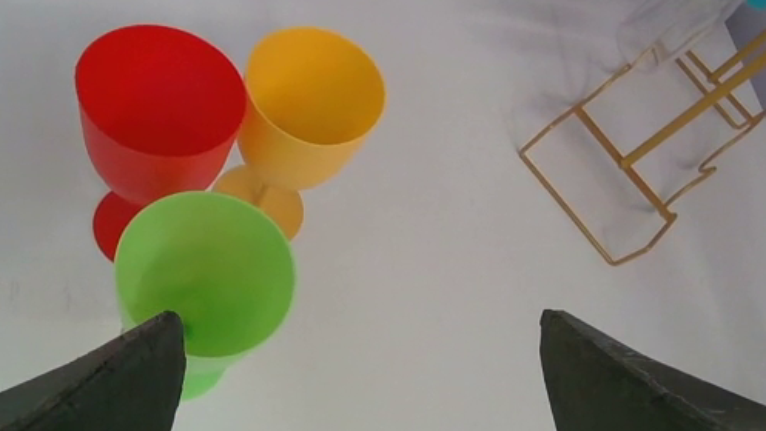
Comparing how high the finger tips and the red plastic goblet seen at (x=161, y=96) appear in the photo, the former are lower.
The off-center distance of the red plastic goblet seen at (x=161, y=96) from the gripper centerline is 118mm left.
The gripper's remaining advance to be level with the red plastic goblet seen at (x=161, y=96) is 212mm.
